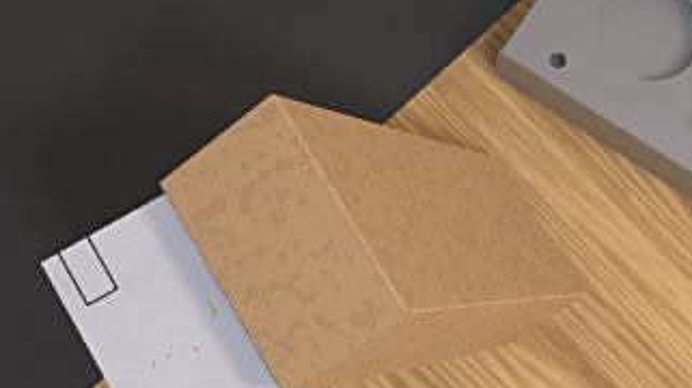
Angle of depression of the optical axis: 73°
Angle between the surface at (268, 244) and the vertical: 65°
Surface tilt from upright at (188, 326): 90°
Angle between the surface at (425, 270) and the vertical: 25°
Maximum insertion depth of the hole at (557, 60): 0.6 cm
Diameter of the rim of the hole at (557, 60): 0.5 cm
